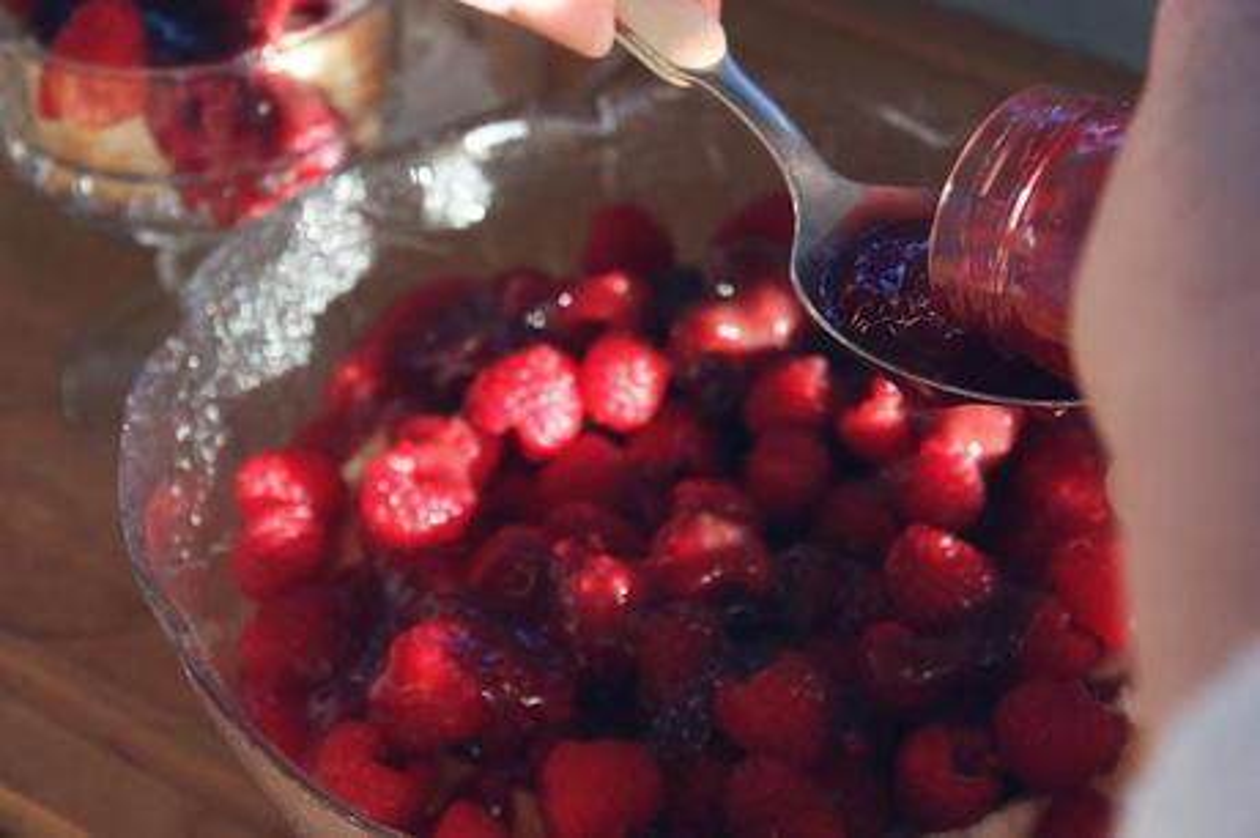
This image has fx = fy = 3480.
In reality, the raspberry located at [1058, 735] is 2.1 cm wide.
